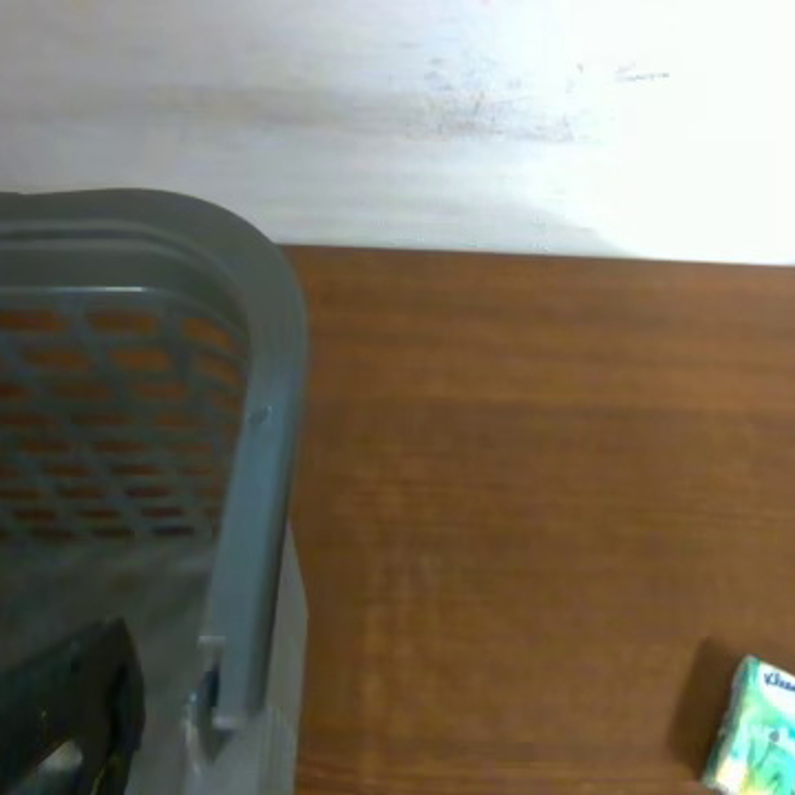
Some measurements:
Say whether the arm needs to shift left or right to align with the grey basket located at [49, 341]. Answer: left
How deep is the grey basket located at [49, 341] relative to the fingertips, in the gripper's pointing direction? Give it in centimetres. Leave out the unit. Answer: 18.9
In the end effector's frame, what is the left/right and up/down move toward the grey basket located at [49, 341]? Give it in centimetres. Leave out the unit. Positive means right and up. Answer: (-17.5, -3.0)
